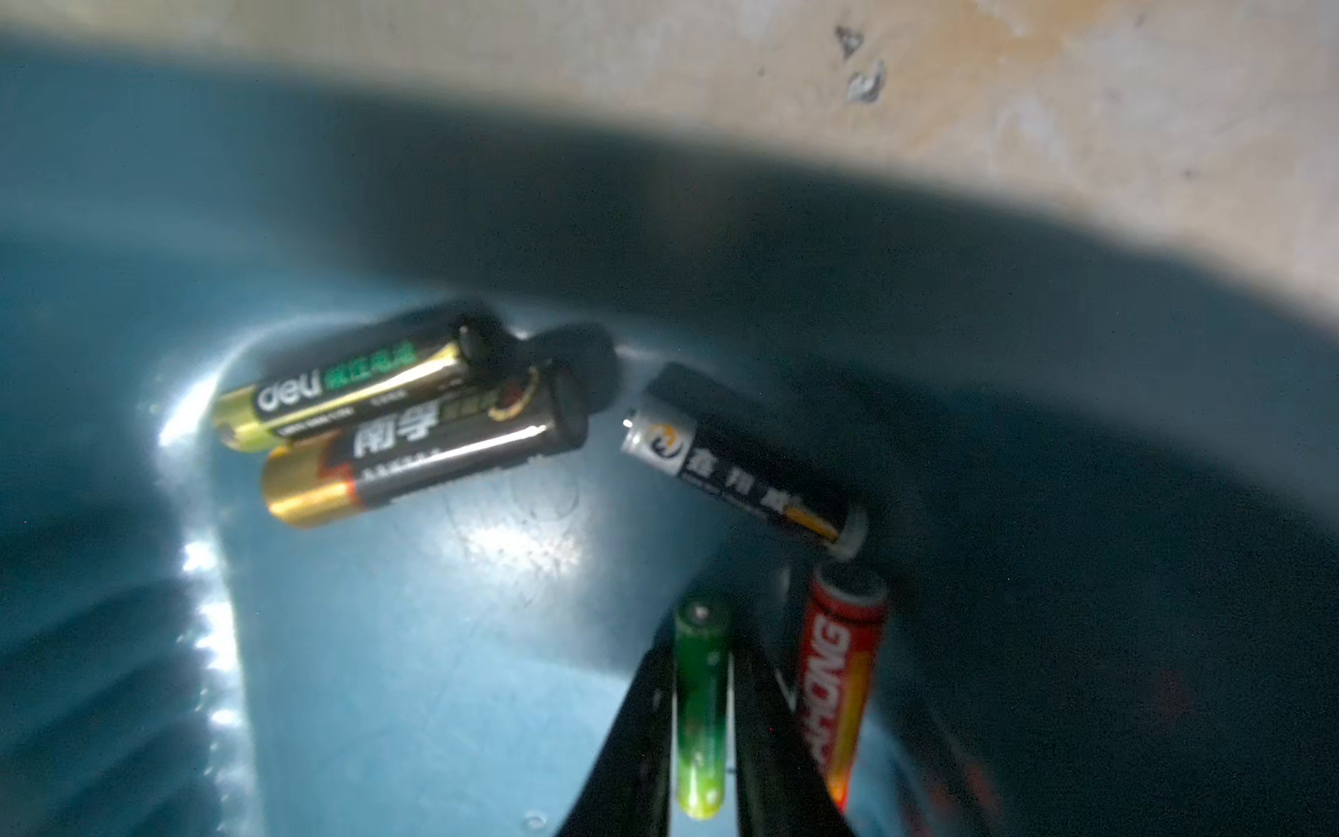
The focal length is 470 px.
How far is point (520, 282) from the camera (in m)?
0.075
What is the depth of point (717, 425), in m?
0.079
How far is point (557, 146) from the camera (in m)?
0.071
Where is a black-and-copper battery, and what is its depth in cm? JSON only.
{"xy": [481, 428], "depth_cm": 6.9}
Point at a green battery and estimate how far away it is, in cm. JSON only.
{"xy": [704, 614], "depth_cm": 8.5}
